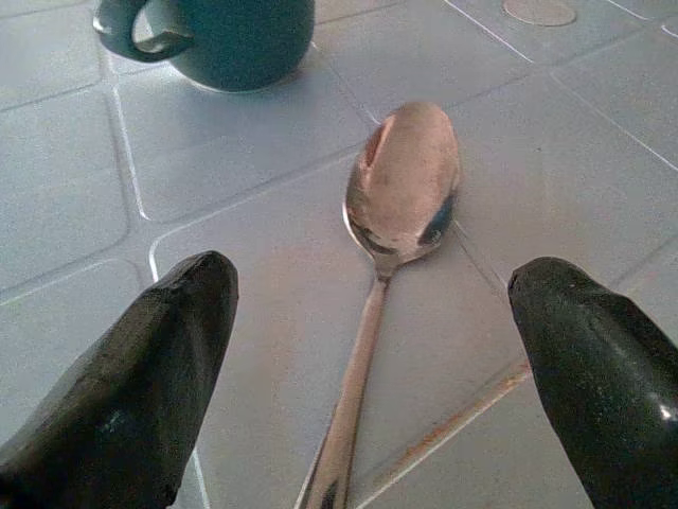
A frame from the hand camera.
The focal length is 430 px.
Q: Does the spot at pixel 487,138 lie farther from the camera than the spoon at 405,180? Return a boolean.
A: True
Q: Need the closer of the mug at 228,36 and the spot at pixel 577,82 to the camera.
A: The mug at 228,36.
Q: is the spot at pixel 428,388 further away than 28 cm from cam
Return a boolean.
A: False
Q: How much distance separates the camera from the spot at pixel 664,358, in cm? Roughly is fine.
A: ~6 cm.
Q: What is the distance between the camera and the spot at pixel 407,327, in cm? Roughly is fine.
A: ~13 cm.
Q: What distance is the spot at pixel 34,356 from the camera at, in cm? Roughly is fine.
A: ~12 cm.
